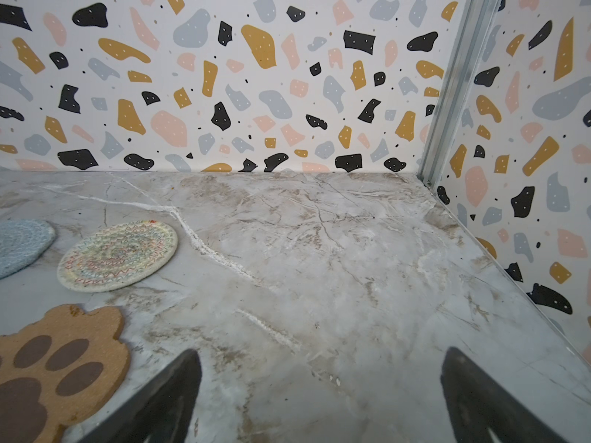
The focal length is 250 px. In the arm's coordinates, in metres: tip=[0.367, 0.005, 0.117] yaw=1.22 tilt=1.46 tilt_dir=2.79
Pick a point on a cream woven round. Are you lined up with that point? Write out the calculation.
Cream woven round: at (126, 251)
Going straight down, the gripper lands: below the image
Gap right in the image ≈ -0.206 m
Gap up in the image ≈ 0.161 m
Image right, in the arm's axes = (cos(yaw), sin(yaw)) = (cos(1.22), sin(1.22)) = (0.344, 0.939)
Image up, in the arm's axes = (-sin(yaw), cos(yaw)) = (-0.939, 0.344)
Move = gap right · image right + gap up · image up = -0.206 · (0.344, 0.939) + 0.161 · (-0.939, 0.344) = (-0.222, -0.138) m
Target = tip + move = (0.367, 0.005) + (-0.222, -0.138) = (0.145, -0.133) m
Distance to move = √((-0.222)² + (-0.138)²) = 0.261 m
Lined up (within 0.02 m)? 0.261 ≥ 0.02, so no
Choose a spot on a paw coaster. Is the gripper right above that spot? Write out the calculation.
Paw coaster: at (50, 373)
Going straight down, the gripper lands: below the image
Gap right in the image ≈ -0.184 m
Gap up in the image ≈ 0.041 m
Image right, in the arm's axes = (cos(yaw), sin(yaw)) = (cos(1.22), sin(1.22)) = (0.344, 0.939)
Image up, in the arm's axes = (-sin(yaw), cos(yaw)) = (-0.939, 0.344)
Move = gap right · image right + gap up · image up = -0.184 · (0.344, 0.939) + 0.041 · (-0.939, 0.344) = (-0.102, -0.159) m
Target = tip + move = (0.367, 0.005) + (-0.102, -0.159) = (0.265, -0.154) m
Distance to move = √((-0.102)² + (-0.159)²) = 0.189 m
Lined up (within 0.02 m)? 0.189 ≥ 0.02, so no
